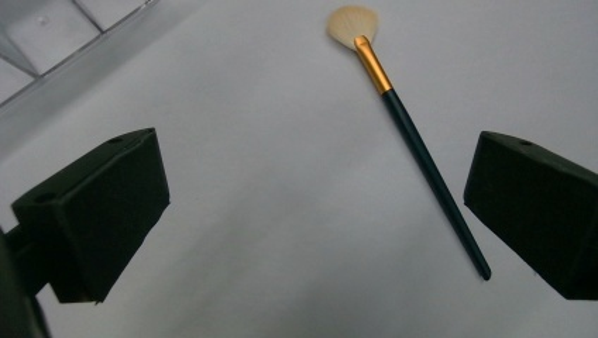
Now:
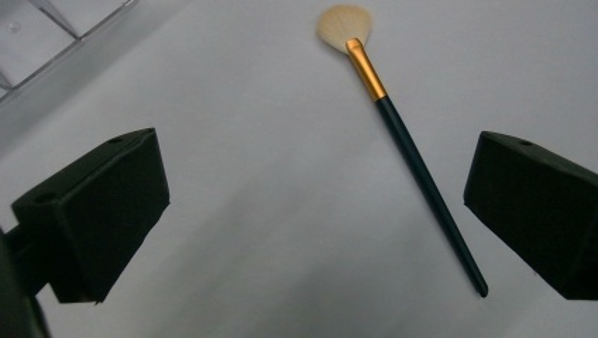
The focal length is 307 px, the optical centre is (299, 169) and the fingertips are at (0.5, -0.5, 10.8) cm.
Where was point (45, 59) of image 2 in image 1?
[70, 51]
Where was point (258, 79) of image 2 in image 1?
[270, 74]
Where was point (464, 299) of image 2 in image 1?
[468, 283]
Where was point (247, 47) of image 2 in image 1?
[260, 43]
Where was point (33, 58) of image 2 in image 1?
[57, 50]
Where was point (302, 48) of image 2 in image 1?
[312, 45]
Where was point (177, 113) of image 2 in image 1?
[189, 106]
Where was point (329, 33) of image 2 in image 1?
[338, 30]
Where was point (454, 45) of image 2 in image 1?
[456, 45]
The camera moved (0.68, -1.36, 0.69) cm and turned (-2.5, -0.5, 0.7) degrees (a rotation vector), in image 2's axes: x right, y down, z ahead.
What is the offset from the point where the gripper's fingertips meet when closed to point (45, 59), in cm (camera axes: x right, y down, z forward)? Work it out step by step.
Same point in image 1: (70, 51)
Lens distortion: small
Without the rotation = (70, 51) rotated by (2.5, 0.5, -0.7) degrees = (69, 39)
Shift in x = 69 − 45 = 24 px
Pixels from centre = 69 − 299 = -230 px
Depth = (focal length × move right − pixels from centre × move ahead) ÷ shift = (307 × 0.68 − (-230) × 0.69) ÷ 24 = (208.76 − (-158.7)) ÷ 24 = 367.46 ÷ 24 = 15.3 cm
Right of the camera = (x − centre x) × depth ÷ focal length = (45 − 299) × 15.3 ÷ 307 = -12.7 cm
Down from the camera = (y − centre y) × depth ÷ focal length = (59 − 169) × 15.3 ÷ 307 = -5.5 cm
Offset = (right, down, depth) − fingertips = (-12.7, -5.5, 15.3) − (0.5, -0.5, 10.8) = (-13.2, -5.0, 4.5) cm
Is that point where the fingertips would close? no
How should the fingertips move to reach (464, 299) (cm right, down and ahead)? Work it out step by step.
Same point in image 1: (468, 283)
Lens distortion: small
Without the rotation = (468, 283) rotated by (2.5, 0.5, -0.7) degrees = (470, 266)
Shift in y = 266 − 299 = -33 px
Pixels from centre = 266 − 169 = 97 px
Depth = (focal length × move down − pixels from centre × move ahead) ÷ shift = (307 × (-1.36) − 97 × 0.69) ÷ (-33) = (-417.52 − 66.93) ÷ (-33) = -484.45 ÷ (-33) = 14.7 cm
Right of the camera = (x − centre x) × depth ÷ focal length = (464 − 299) × 14.7 ÷ 307 = 7.9 cm
Down from the camera = (y − centre y) × depth ÷ focal length = (299 − 169) × 14.7 ÷ 307 = 6.2 cm
Offset = (right, down, depth) − fingertips = (7.9, 6.2, 14.7) − (0.5, -0.5, 10.8) = (7.4, 6.7, 3.9) cm
Is that point where the fingertips would close? no
